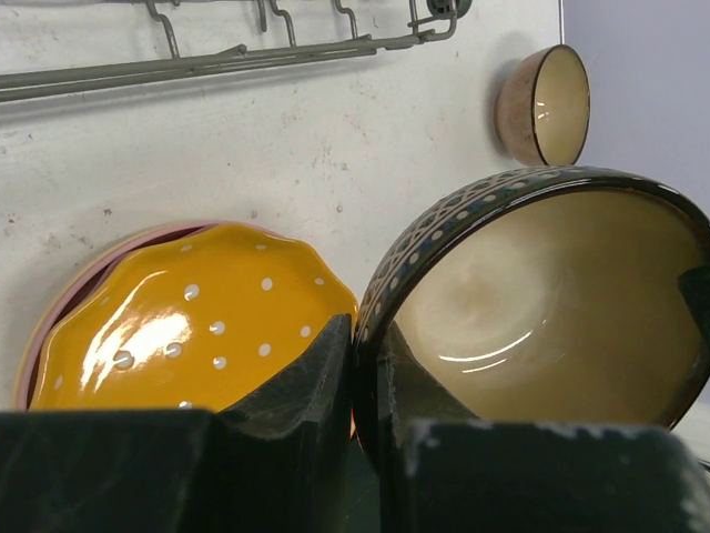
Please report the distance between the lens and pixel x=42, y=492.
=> I'd say 0.032 meters.
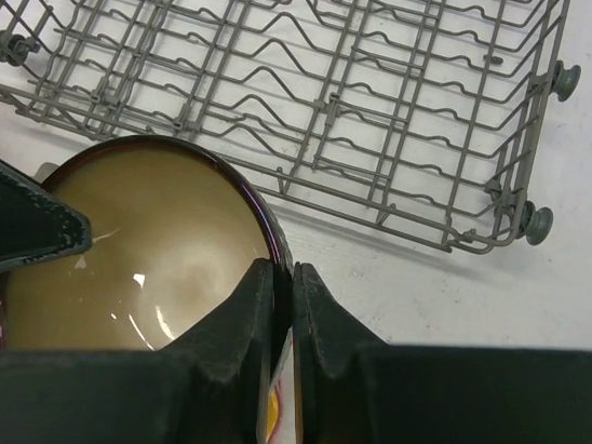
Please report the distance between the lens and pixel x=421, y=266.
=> I'd say 0.410 meters.
